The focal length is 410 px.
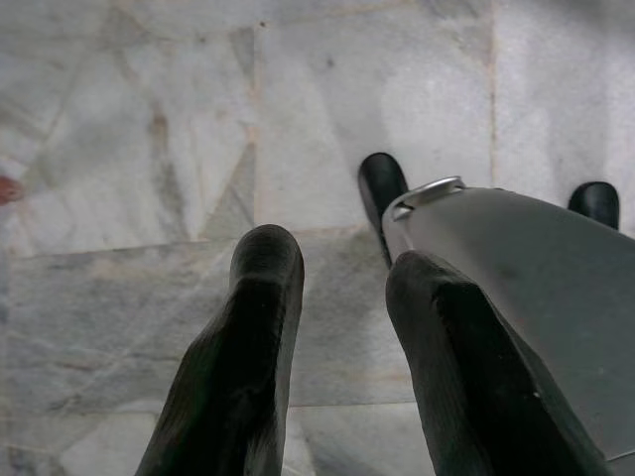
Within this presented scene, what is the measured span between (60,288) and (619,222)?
906 millimetres

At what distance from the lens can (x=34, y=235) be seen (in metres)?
0.68

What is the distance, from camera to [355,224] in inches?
24.38

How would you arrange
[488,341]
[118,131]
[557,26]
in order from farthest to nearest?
[118,131] > [557,26] > [488,341]

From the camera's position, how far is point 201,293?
2.203 ft

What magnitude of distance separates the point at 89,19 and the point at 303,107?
0.34m

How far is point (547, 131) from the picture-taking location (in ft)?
1.88

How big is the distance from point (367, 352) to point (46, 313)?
1.848 ft

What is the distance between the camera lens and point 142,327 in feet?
2.27

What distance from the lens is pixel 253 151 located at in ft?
2.01

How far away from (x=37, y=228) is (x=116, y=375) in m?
0.29

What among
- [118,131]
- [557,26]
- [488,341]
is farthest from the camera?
[118,131]

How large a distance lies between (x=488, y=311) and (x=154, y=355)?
0.74m

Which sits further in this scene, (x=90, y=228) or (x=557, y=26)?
(x=90, y=228)

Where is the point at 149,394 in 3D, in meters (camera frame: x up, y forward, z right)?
(-0.277, 0.717, -0.308)

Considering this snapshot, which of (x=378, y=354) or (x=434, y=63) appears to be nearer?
(x=434, y=63)

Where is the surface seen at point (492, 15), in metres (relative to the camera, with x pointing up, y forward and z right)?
(0.309, 0.546, 0.236)

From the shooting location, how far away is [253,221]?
638 millimetres

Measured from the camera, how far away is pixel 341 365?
66.0 centimetres

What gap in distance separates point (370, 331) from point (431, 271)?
0.58 m

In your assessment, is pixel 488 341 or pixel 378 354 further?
pixel 378 354

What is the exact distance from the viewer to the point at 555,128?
0.57 metres

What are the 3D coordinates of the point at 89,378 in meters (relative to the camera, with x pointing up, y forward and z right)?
(-0.250, 0.720, -0.418)
